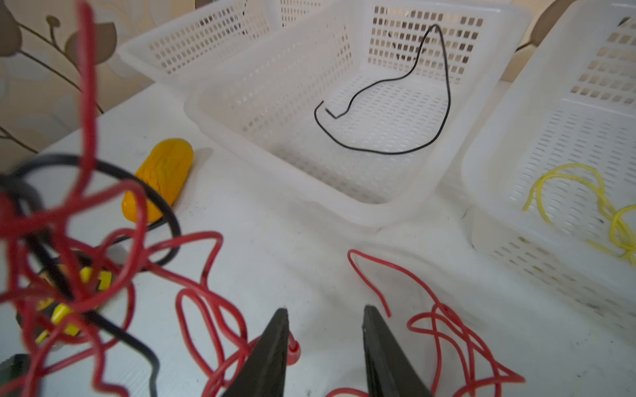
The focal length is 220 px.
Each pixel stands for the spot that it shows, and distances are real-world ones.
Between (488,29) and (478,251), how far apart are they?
0.897 feet

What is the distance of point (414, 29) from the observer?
0.344 m

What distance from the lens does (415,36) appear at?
35.1 cm

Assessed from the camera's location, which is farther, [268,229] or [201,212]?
[201,212]

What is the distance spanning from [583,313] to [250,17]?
0.665 metres

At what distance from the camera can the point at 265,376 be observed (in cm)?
6.1

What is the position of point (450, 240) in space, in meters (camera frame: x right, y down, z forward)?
(0.127, 0.045, 0.227)

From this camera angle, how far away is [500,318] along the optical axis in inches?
7.29

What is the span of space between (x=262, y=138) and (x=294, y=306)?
21.3 cm

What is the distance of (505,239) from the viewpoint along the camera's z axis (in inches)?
6.26

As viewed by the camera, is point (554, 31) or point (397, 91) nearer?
point (554, 31)

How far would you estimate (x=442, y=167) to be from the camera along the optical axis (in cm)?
14.6

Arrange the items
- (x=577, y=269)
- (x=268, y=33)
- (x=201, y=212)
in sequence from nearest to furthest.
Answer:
(x=577, y=269) < (x=201, y=212) < (x=268, y=33)

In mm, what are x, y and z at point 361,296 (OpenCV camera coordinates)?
(33, 91, 208)

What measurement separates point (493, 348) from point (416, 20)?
39.4 centimetres

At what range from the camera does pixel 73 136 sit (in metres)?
0.424

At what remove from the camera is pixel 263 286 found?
0.223 m

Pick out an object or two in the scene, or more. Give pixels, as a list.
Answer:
- black wire (397, 153)
